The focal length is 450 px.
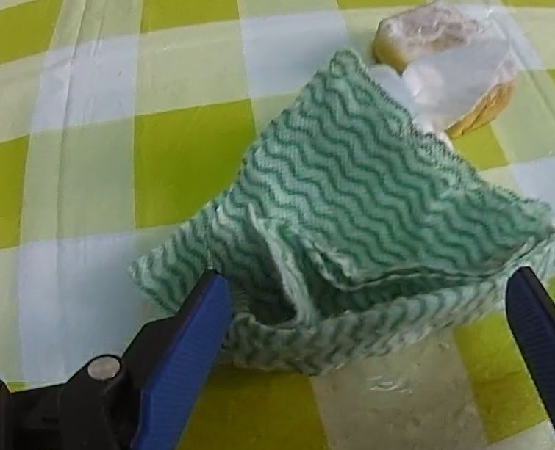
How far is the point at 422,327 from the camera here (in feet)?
0.446

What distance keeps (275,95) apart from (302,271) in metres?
0.095

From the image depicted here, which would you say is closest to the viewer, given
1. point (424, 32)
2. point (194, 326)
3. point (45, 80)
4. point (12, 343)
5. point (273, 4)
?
point (194, 326)

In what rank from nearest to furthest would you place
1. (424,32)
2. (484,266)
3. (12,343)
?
(484,266)
(12,343)
(424,32)

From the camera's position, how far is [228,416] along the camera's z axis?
0.151 m

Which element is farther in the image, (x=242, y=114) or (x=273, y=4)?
(x=273, y=4)

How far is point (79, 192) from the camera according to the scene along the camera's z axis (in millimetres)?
186

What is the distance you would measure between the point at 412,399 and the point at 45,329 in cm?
14.2

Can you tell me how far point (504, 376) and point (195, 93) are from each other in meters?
0.182

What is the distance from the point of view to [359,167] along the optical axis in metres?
0.150

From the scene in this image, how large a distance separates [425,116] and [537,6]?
7.24 inches

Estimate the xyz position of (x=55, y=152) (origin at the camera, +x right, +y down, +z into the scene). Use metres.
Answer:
(-0.106, -0.030, 0.194)

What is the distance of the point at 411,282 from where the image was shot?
0.139 metres

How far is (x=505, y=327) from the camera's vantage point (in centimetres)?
16.0

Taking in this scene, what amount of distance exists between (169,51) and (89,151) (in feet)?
0.221

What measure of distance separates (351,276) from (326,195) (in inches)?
1.15

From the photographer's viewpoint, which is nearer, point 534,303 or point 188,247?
point 534,303

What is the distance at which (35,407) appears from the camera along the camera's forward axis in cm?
7.8

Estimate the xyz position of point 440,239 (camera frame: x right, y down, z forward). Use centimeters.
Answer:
(5.4, 0.6, 14.6)

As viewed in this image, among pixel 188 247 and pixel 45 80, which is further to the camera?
pixel 45 80

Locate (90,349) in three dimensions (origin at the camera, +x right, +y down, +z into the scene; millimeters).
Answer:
(-73, 49, 160)

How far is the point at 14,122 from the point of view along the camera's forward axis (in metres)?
0.202

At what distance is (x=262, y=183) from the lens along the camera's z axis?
6.24 inches
